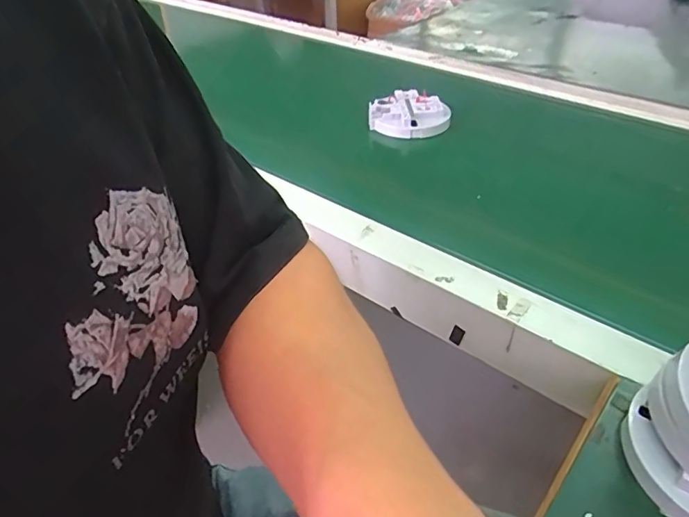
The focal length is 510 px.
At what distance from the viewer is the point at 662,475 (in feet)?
0.921

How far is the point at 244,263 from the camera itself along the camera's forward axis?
25.3cm

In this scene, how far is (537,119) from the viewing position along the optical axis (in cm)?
80.4

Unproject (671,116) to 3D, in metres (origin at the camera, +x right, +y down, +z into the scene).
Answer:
(0.434, -0.188, 0.679)

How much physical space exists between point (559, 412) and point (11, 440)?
37.1 cm

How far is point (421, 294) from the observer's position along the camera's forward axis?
432 mm

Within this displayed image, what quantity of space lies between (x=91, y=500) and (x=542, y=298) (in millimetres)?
334

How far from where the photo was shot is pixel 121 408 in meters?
0.297

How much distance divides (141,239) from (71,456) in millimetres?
171

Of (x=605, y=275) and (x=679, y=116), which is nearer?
(x=679, y=116)

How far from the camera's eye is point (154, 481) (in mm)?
293

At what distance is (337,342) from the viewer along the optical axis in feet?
0.738

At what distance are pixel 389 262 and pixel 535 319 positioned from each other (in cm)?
12.6

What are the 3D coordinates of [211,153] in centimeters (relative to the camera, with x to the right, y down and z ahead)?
(-6.2, -4.9, 24.1)

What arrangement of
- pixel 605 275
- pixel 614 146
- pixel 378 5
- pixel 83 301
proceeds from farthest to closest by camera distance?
pixel 378 5, pixel 605 275, pixel 614 146, pixel 83 301

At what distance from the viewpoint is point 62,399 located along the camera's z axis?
0.296 meters

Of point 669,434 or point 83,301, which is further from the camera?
point 669,434

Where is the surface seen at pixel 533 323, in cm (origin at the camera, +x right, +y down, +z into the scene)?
(13.9, 4.8, 37.8)

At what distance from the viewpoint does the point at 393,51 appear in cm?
86.5

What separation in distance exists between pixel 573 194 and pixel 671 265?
0.676 feet

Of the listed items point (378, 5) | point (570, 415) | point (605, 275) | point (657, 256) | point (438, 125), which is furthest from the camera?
point (378, 5)

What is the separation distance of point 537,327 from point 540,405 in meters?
0.076

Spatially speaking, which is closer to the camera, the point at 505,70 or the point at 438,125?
the point at 438,125
